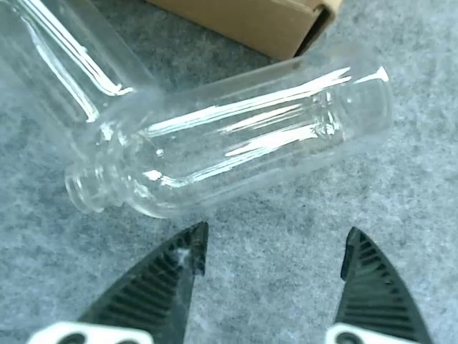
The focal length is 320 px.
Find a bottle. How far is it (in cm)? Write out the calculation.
Pixel: (220, 140)
Opposite edges: (66, 181), (390, 94)
Size in the image = √((390 − 66)² + (181 − 94)²) = 335 px
Actual size ≈ 14.4 cm
Distance = focal length × actual size ÷ size in the image = 320 × 14.4 ÷ 335 = 13.8 cm
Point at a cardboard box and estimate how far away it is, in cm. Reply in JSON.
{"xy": [279, 28], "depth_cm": 11.7}
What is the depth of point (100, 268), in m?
0.126
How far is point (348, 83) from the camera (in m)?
0.145
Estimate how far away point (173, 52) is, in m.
0.139
